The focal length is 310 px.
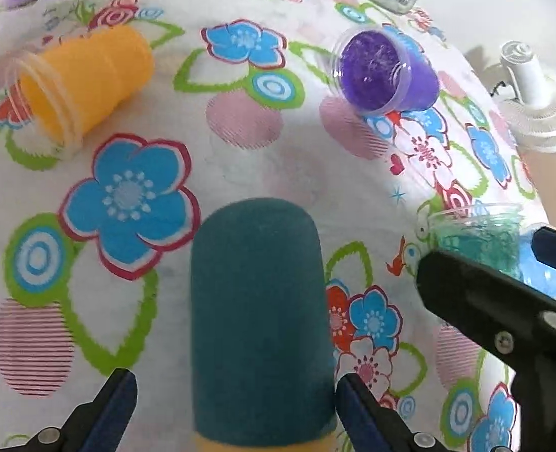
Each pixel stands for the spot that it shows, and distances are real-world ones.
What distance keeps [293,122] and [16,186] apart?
0.653ft

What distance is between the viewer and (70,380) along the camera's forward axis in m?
0.12

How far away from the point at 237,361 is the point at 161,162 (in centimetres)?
13.3

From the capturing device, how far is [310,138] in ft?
0.73

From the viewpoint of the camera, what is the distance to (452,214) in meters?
0.24

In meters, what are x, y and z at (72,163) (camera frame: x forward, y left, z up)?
(0.168, 0.129, 0.047)

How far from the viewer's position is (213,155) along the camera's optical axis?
0.20 meters

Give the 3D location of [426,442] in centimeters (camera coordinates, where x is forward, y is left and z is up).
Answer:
(6.5, -4.5, -5.7)

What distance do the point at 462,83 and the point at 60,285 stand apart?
0.51 metres

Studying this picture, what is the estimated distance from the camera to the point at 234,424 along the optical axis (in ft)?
0.32

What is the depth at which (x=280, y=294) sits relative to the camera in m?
0.11

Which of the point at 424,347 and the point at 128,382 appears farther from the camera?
the point at 424,347

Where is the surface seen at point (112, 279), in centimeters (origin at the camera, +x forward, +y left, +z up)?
(15.1, 9.0, -2.7)

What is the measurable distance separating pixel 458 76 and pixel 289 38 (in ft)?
0.87

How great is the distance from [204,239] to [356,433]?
9.6 cm

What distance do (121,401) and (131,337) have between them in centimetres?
6.6

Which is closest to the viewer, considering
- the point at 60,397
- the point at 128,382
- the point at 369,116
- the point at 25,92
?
the point at 128,382

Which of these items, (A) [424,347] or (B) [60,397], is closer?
(B) [60,397]

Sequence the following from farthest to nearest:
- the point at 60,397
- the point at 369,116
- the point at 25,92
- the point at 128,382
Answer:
the point at 369,116 → the point at 25,92 → the point at 60,397 → the point at 128,382

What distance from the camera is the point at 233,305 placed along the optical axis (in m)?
0.11

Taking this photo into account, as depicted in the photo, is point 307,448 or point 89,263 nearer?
point 307,448

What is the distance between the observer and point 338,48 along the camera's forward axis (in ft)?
0.93

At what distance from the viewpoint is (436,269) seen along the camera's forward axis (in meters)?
0.08
